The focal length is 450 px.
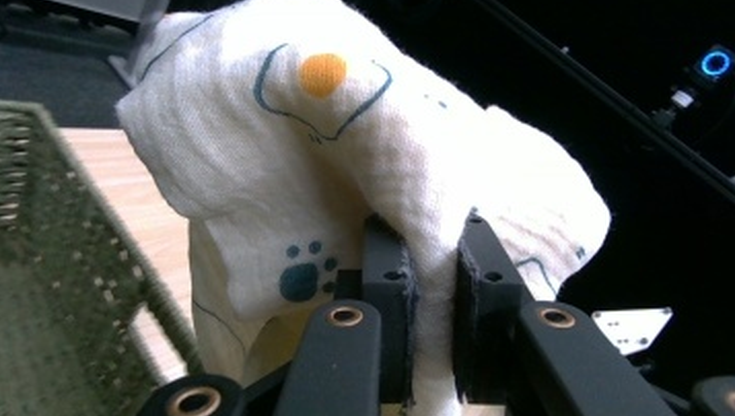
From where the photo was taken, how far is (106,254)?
26.3cm

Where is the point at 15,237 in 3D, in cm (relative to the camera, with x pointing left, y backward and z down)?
(25.6, -33.2, 2.2)

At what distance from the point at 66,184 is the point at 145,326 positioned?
12.7 centimetres

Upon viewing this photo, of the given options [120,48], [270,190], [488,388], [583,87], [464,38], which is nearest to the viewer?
[488,388]

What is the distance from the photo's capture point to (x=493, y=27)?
119.9 cm

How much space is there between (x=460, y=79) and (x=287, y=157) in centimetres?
126.3

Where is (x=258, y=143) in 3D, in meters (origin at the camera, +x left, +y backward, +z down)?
(0.024, -0.099, -0.014)

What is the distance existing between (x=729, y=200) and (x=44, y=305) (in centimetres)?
121.7

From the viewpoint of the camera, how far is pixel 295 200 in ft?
0.357

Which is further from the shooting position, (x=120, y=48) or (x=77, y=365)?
(x=120, y=48)

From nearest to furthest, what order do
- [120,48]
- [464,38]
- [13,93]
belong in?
[464,38], [13,93], [120,48]

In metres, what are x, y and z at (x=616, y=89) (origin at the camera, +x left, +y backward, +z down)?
(-0.604, -1.063, -0.287)

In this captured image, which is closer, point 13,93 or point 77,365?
point 77,365

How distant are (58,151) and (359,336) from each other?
28.9 centimetres

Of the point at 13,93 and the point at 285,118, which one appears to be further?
the point at 13,93

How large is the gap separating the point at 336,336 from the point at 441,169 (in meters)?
0.040

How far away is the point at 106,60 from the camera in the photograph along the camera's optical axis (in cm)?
196.6

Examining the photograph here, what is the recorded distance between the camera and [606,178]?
3.572 ft

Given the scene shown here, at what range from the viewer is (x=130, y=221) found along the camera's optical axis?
1.375 ft

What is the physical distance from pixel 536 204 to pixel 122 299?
0.793 ft

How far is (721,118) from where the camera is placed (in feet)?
3.179

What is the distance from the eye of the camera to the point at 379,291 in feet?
0.257

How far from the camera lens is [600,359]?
0.059 metres
